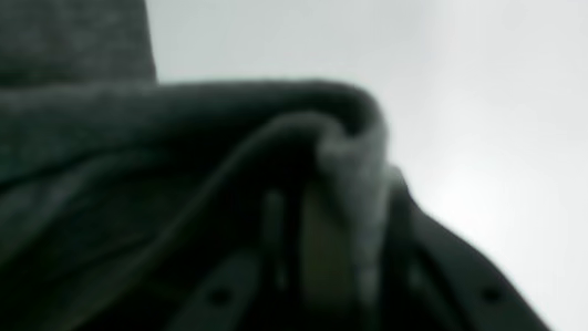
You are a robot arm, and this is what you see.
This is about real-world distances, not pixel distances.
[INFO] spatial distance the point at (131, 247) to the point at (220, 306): 4.9 cm.
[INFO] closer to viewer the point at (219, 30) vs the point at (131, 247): The point at (131, 247).
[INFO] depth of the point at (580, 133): 20.4 cm.
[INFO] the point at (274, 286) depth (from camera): 9.3 cm.
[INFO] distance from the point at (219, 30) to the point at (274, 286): 10.3 cm.
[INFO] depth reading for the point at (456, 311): 7.9 cm.
